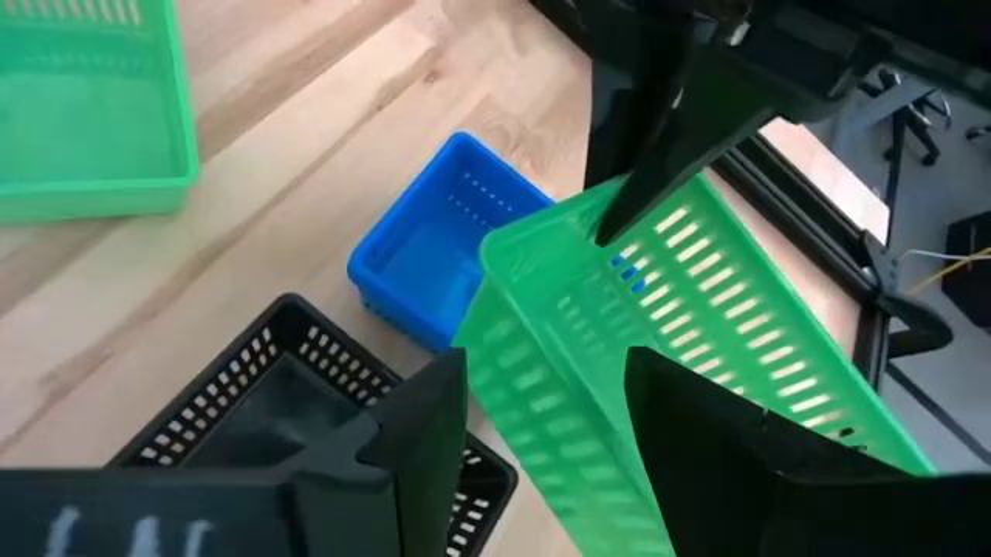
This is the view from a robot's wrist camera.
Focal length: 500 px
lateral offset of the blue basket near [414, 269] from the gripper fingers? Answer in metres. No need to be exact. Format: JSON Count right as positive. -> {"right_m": -0.06}
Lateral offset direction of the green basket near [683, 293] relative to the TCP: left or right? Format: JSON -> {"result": "right"}
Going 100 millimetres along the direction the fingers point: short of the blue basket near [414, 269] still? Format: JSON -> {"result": true}
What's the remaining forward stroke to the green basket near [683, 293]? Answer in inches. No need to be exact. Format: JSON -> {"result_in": 4}
